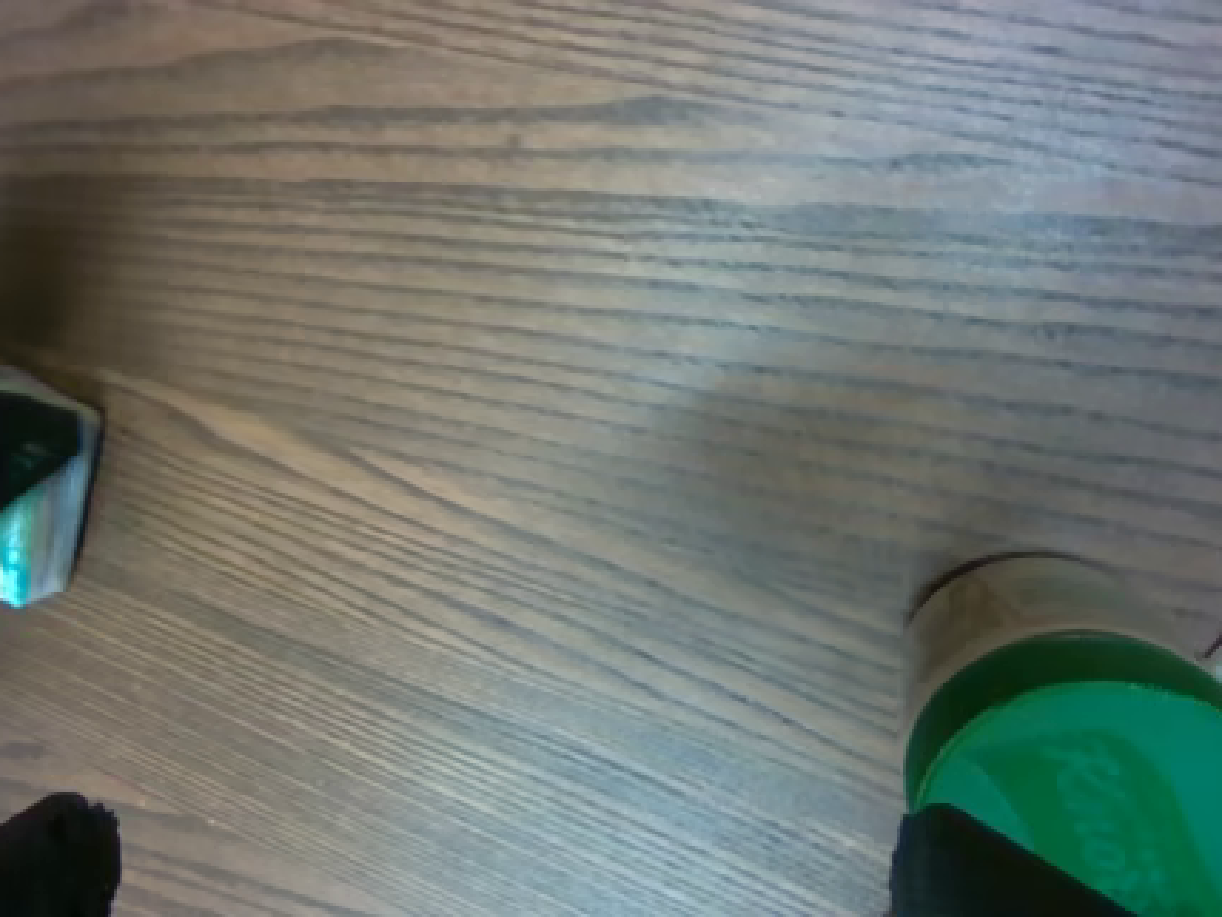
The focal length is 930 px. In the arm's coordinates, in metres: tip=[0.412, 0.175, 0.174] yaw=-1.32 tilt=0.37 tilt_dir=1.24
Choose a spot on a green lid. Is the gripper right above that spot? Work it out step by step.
Green lid: pixel (1118, 767)
Where the gripper would land: (726, 497)
Offset right in the picture ≈ 0.080 m
Offset up in the picture ≈ -0.026 m
Picture right, in the arm's axes = (cos(yaw), sin(yaw)) = (cos(-1.32), sin(-1.32)) = (0.248, -0.969)
Picture up, in the arm's axes = (-sin(yaw), cos(yaw)) = (0.969, 0.248)
Move = offset right · picture right + offset up · picture up = 0.080 · (0.248, -0.969) + (-0.026) · (0.969, 0.248) = (-0.005, -0.084) m
Target = tip + move = (0.412, 0.175) + (-0.005, -0.084) = (0.407, 0.091) m
Length of the move = √((-0.005)² + (-0.084)²) = 0.084 m
Lined up (within 0.02 m)? 0.084 ≥ 0.02, so no
